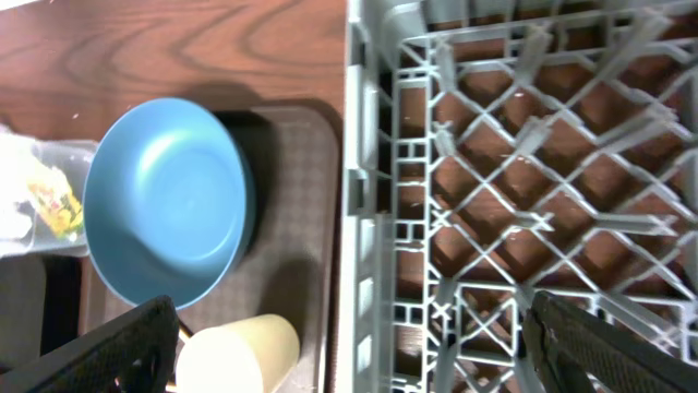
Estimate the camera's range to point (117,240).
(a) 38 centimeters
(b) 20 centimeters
(a)
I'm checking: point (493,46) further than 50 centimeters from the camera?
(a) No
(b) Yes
(a)
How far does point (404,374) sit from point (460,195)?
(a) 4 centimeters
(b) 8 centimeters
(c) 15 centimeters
(c)
